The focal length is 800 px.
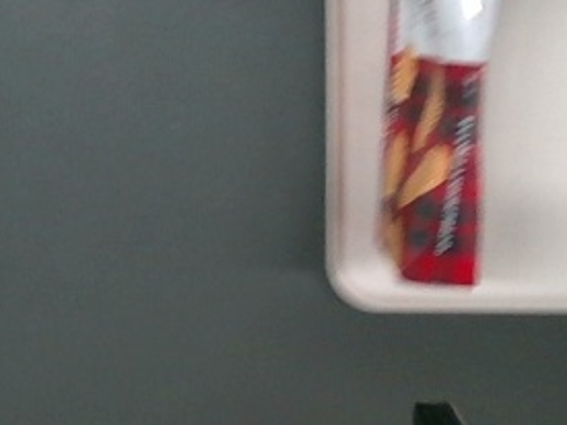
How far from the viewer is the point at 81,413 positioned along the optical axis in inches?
22.10

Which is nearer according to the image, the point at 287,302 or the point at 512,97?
the point at 512,97

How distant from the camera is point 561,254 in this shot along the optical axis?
52.3 cm

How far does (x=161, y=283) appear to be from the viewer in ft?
1.764

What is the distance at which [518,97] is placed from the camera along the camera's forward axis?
50.2cm

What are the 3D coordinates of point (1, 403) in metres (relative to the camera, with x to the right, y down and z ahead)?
(-0.200, 0.134, 0.562)

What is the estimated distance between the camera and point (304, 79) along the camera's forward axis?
50.4 centimetres

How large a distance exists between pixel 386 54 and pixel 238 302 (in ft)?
0.619

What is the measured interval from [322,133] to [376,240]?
0.255 ft

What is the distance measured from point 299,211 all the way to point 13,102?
201 mm

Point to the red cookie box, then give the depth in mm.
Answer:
[442,95], 419 mm

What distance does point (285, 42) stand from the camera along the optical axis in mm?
499

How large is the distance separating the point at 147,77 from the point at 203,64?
37 millimetres

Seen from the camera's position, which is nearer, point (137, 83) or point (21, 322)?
point (137, 83)

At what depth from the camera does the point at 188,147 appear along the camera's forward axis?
51.6 cm

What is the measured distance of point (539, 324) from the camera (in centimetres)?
53.6

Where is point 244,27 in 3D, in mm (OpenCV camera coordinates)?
(-25, -117, 498)
